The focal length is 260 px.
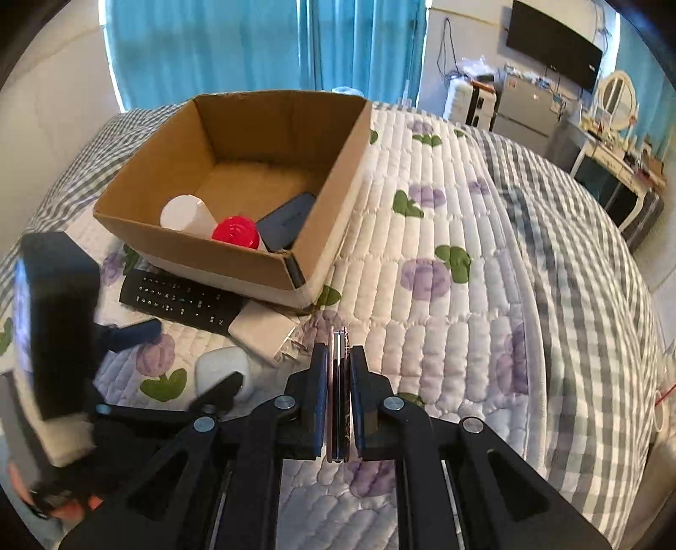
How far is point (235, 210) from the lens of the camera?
262 millimetres

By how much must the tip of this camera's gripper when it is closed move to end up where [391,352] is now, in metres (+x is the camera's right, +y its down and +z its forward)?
(0.034, 0.009, 0.037)

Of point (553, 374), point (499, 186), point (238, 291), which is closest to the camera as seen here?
point (553, 374)

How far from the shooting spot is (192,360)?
7.58 inches

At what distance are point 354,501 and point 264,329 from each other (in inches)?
5.32

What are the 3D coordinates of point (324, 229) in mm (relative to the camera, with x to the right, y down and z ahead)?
(-8, -34, 160)

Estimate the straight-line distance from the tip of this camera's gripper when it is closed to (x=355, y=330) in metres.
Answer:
0.059

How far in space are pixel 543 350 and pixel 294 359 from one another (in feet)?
0.559

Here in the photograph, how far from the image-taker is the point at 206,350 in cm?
19.8

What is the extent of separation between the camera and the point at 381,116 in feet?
1.132

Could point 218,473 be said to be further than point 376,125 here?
No

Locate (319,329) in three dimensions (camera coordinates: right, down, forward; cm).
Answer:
(-1.4, 3.5, 20.0)

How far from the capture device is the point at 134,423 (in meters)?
0.086

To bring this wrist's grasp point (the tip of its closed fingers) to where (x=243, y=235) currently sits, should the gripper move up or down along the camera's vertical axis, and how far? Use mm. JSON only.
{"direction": "up", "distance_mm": 69}

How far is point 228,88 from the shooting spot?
1008 millimetres

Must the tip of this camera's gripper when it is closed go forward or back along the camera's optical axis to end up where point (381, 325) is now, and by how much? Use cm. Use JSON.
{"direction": "forward", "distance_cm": 5.3}

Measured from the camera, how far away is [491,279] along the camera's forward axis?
160 mm

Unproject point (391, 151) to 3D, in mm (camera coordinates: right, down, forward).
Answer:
(69, -170, 301)

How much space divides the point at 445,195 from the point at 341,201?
0.136 m

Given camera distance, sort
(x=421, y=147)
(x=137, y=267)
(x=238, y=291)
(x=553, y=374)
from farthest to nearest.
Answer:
(x=421, y=147) → (x=137, y=267) → (x=238, y=291) → (x=553, y=374)

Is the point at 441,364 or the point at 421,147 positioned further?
the point at 421,147

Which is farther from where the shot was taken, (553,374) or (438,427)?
(553,374)

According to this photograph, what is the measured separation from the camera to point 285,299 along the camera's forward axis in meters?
0.177

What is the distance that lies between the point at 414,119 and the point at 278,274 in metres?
0.356

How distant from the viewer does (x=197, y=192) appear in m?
0.280

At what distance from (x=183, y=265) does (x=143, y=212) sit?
0.116 metres

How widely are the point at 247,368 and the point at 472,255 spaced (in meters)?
0.200
